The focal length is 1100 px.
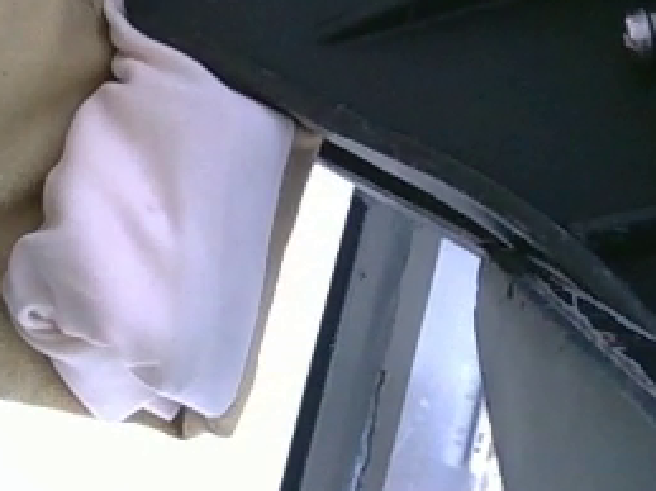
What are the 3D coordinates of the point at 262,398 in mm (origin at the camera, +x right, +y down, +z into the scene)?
(-19, 43, 315)

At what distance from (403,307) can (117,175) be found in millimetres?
322

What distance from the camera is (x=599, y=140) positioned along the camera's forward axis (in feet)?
0.436

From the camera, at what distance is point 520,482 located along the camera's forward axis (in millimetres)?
126

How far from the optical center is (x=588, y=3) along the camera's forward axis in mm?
138

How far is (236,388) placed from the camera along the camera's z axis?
0.531 feet

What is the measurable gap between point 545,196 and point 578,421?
0.037 m

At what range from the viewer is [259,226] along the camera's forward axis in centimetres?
15.7

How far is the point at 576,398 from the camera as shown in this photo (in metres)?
0.105

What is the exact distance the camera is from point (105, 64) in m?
0.165

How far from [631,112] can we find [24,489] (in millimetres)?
124

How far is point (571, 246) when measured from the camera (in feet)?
0.422

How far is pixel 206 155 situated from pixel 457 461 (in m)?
0.639

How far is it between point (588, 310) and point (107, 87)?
80mm

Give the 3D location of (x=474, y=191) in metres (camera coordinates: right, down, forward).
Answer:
(0.018, -0.007, 0.136)

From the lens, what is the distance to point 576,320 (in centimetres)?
11.3

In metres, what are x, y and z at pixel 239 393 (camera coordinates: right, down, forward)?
(-0.013, 0.021, 0.164)

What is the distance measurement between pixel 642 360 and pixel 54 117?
3.65 inches
